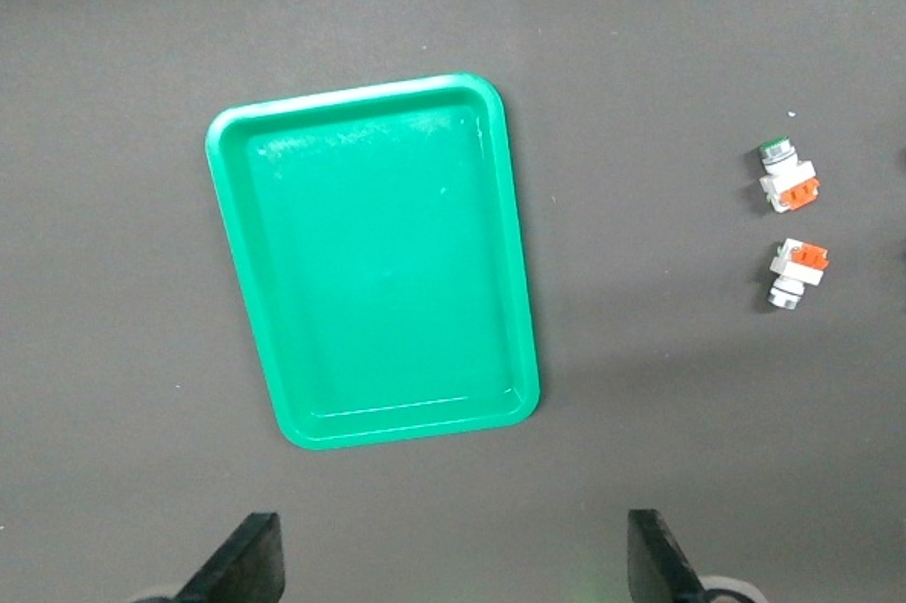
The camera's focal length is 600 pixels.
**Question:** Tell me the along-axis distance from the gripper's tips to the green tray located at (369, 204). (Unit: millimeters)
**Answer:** Something like 407 millimeters.

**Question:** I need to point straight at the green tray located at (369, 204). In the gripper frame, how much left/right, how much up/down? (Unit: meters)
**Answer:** The sideways and vertical offset from the gripper's axis to the green tray located at (369, 204) is 0.108 meters left and 0.142 meters up.

